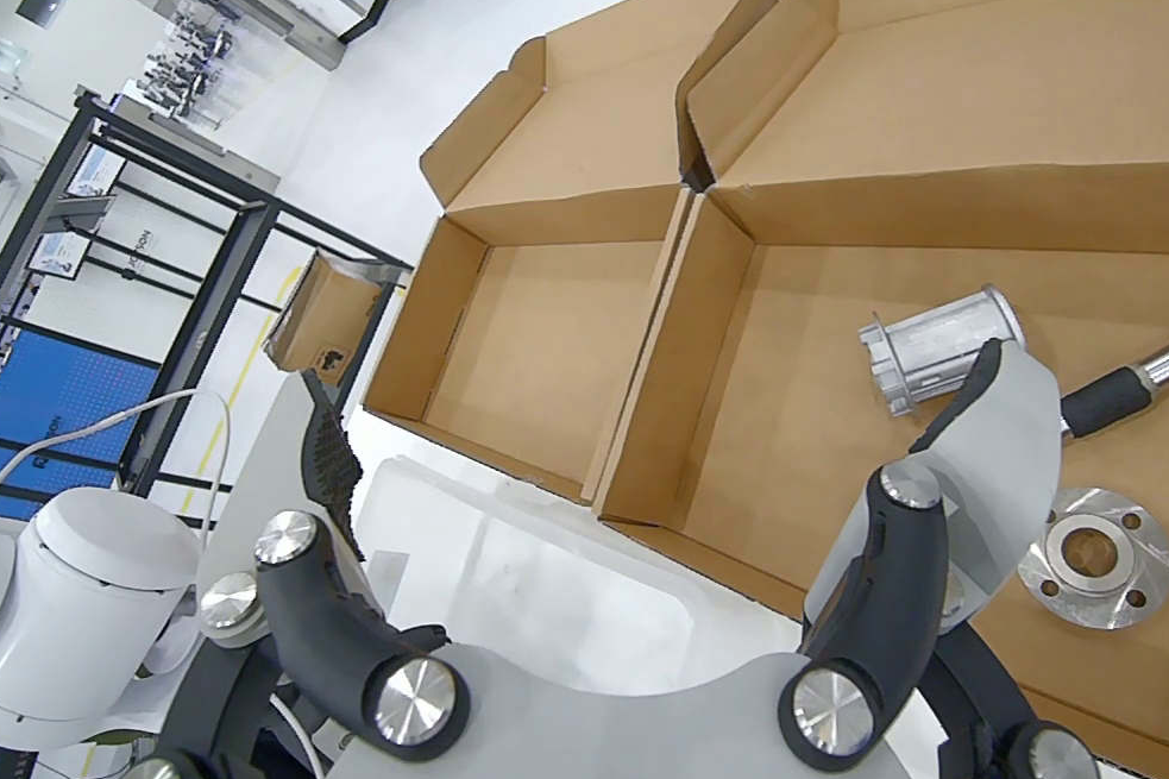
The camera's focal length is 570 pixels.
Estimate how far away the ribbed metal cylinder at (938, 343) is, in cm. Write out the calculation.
Real span: about 6.8 cm
Edges: (873, 376), (1011, 307)
Span in pixels = sqrt((1011 - 873)^2 + (376 - 307)^2) = 154 px
Distance = focal length * real span / span in pixels = 570 * 6.8 / 154 = 25.2 cm
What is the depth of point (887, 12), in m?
0.42
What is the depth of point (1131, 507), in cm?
21.9
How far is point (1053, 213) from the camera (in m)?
0.26
